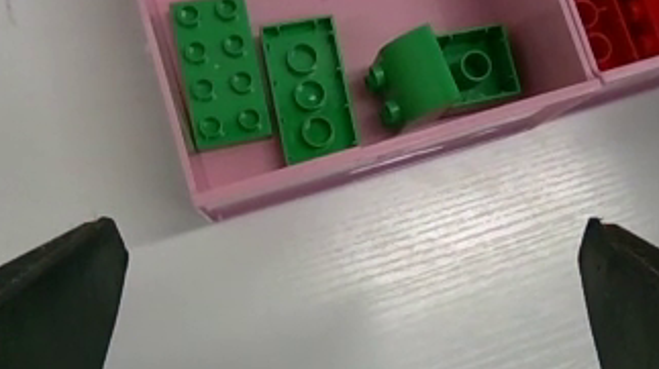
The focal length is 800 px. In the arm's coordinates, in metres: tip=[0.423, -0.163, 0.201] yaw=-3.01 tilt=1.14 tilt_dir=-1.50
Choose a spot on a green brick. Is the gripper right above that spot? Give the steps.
Green brick: at (211, 27)
Going straight down, the gripper lands at: (308, 304)
Gap right in the image ≈ -0.043 m
Gap up in the image ≈ 0.112 m
Image right, in the arm's axes = (cos(yaw), sin(yaw)) = (cos(-3.01), sin(-3.01)) = (-0.991, -0.131)
Image up, in the arm's axes = (-sin(yaw), cos(yaw)) = (0.131, -0.991)
Move = gap right × image right + gap up × image up = -0.043 × (-0.991, -0.131) + 0.112 × (0.131, -0.991) = (0.057, -0.105) m
Target = tip + move = (0.423, -0.163) + (0.057, -0.105) = (0.480, -0.268) m
Distance to move = √(0.057² + (-0.105)²) = 0.119 m
Lined up (within 0.02 m)? 0.119 ≥ 0.02, so no
